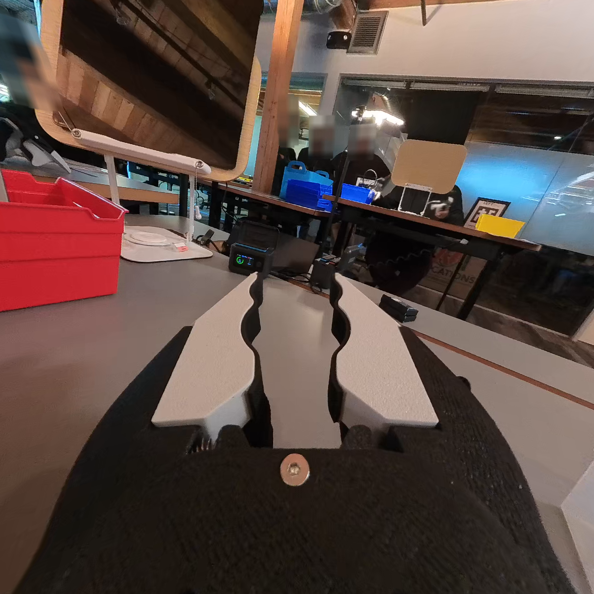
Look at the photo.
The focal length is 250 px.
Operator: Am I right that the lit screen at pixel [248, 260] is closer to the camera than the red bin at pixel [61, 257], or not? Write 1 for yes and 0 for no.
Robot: 0
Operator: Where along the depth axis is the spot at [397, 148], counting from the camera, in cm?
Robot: 337.5 centimetres
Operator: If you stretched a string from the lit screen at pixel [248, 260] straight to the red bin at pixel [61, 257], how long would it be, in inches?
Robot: 10.0 inches
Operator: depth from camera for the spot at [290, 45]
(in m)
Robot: 2.438 metres
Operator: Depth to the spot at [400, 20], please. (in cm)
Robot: 295.7 centimetres
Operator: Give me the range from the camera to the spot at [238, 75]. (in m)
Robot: 0.439 metres
